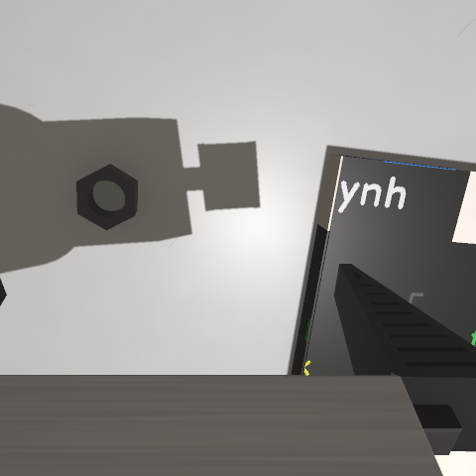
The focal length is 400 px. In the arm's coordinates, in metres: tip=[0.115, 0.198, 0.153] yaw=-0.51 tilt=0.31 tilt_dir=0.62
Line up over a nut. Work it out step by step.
Nut: at (96, 211)
Going straight down, the gripper lands at: (171, 222)
Error right in the image ≈ -0.034 m
Error up in the image ≈ 0.008 m
Image right, in the arm's axes = (cos(yaw), sin(yaw)) = (cos(-0.51), sin(-0.51)) = (0.873, -0.488)
Image up, in the arm's axes = (-sin(yaw), cos(yaw)) = (0.488, 0.873)
Move = error right · image right + error up · image up = -0.034 · (0.873, -0.488) + 0.008 · (0.488, 0.873) = (-0.026, 0.024) m
Goal = tip + move = (0.115, 0.198) + (-0.026, 0.024) = (0.089, 0.222) m
Distance to move = √((-0.026)² + 0.024²) = 0.035 m
Lined up before the move (within 0.02 m)? 0.035 ≥ 0.02, so no
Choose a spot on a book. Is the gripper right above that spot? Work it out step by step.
Book: at (449, 273)
Going straight down, the gripper lands at: (171, 222)
Error right in the image ≈ 0.147 m
Error up in the image ≈ -0.029 m
Image right, in the arm's axes = (cos(yaw), sin(yaw)) = (cos(-0.51), sin(-0.51)) = (0.873, -0.488)
Image up, in the arm's axes = (-sin(yaw), cos(yaw)) = (0.488, 0.873)
Move = error right · image right + error up · image up = 0.147 · (0.873, -0.488) + (-0.029) · (0.488, 0.873) = (0.114, -0.097) m
Goal = tip + move = (0.115, 0.198) + (0.114, -0.097) = (0.229, 0.101) m
Distance to move = √(0.114² + (-0.097)²) = 0.150 m
Lined up (within 0.02 m)? 0.150 ≥ 0.02, so no
